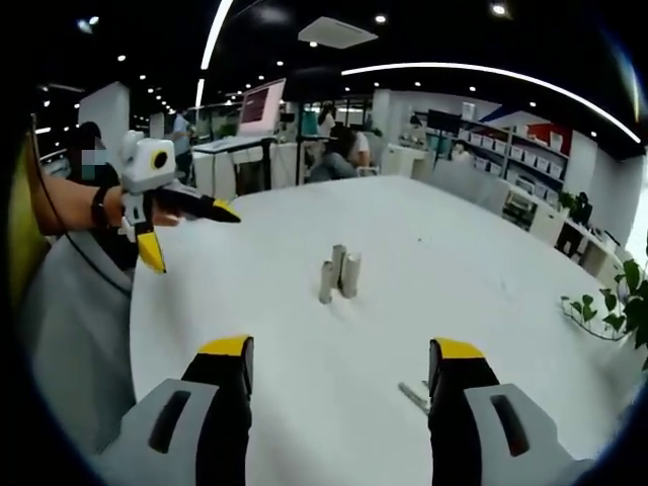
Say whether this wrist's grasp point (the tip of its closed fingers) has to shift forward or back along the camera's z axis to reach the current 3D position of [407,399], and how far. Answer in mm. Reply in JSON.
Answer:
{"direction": "forward", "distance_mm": 47}

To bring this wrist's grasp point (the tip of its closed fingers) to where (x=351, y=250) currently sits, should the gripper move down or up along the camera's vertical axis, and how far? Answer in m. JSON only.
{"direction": "up", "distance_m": 0.056}

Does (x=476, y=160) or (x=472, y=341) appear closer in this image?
(x=472, y=341)

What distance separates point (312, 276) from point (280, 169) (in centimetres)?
194.9

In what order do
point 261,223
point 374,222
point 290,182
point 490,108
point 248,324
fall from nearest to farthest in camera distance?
point 248,324 < point 261,223 < point 374,222 < point 290,182 < point 490,108

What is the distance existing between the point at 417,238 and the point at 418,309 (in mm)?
232

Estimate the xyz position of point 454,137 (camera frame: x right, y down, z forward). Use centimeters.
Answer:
(266.7, -244.9, 377.4)

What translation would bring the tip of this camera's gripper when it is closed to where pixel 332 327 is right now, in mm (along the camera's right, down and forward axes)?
(-5, 38, 129)

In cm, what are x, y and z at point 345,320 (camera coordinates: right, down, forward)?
(1.6, 9.4, 26.7)

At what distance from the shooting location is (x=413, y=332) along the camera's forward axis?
25.2cm

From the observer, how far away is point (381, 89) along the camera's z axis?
181.29 inches

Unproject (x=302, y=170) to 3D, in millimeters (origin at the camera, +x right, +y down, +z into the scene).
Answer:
(-323, -790, 2094)

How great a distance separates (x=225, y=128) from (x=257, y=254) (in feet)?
10.367

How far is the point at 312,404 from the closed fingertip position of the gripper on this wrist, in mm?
102

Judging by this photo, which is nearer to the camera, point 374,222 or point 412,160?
point 374,222

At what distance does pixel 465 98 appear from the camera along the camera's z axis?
352.6 cm

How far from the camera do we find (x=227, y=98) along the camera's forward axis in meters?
4.072

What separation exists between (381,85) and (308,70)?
4.343 metres

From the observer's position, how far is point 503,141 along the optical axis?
3.118 metres

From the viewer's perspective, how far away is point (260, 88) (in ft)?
2.309

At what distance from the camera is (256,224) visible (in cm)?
47.6

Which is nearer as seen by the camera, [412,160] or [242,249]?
[242,249]

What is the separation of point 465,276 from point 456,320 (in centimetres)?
12.8

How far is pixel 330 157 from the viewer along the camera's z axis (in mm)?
2001

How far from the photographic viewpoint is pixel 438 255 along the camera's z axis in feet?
1.378

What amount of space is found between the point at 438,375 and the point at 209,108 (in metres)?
6.126

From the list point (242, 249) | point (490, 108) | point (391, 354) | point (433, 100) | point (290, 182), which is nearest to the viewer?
point (391, 354)
